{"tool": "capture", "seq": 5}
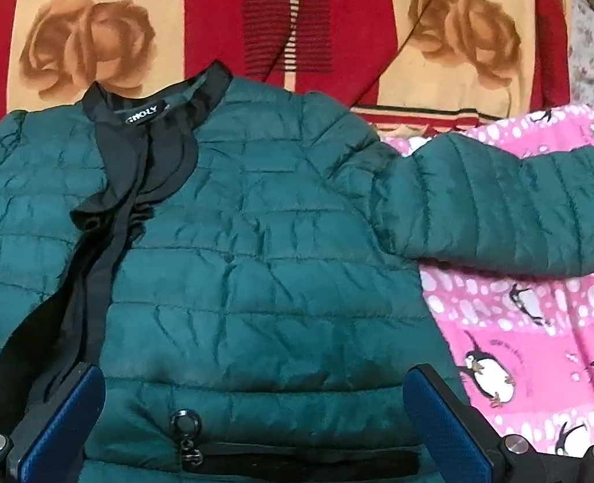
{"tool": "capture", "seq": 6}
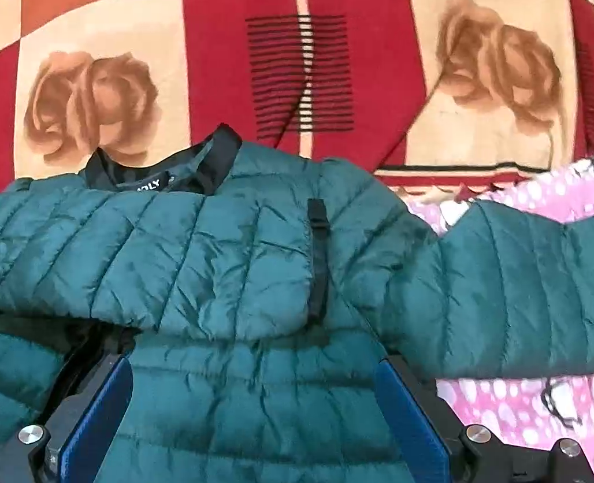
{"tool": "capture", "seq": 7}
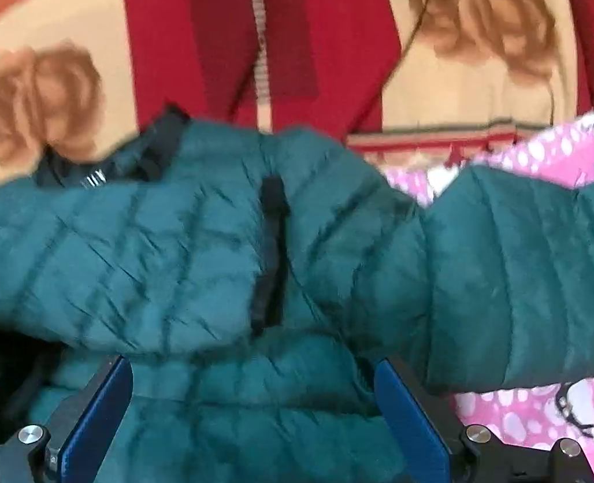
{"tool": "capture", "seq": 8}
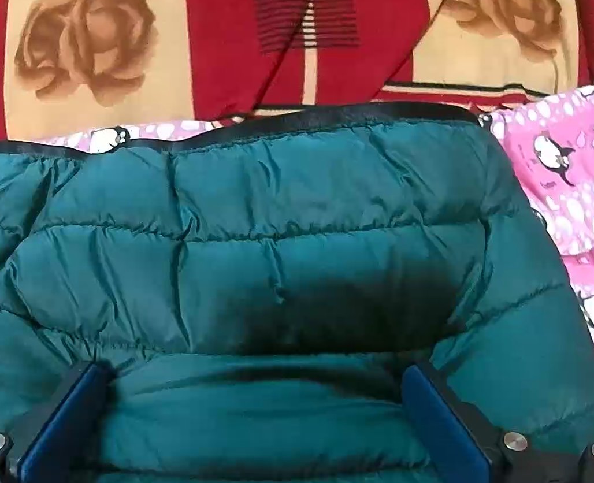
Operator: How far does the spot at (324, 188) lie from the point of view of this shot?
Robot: Roughly 12.9 centimeters
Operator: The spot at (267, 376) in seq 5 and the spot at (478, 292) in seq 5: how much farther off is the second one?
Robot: Roughly 12.2 centimeters
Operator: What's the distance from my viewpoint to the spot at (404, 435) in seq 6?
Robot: Roughly 8.9 centimeters
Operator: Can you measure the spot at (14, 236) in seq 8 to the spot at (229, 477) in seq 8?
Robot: Roughly 11.8 centimeters
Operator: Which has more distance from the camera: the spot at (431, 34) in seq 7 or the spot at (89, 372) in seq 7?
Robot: The spot at (431, 34) in seq 7
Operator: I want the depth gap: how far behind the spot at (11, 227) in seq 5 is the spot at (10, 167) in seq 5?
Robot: Roughly 6.2 centimeters
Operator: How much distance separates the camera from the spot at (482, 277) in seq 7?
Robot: Roughly 16.9 centimeters
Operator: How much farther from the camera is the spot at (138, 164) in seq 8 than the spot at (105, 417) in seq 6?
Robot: 5.8 centimeters
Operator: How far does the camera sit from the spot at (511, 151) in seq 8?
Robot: Roughly 30.2 centimeters
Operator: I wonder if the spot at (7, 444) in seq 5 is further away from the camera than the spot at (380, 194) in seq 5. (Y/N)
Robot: N
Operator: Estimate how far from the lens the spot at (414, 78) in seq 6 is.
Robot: Roughly 35.2 centimeters
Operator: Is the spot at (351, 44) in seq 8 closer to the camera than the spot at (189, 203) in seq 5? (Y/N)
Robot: N
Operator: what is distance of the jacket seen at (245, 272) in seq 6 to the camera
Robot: Roughly 25.5 centimeters
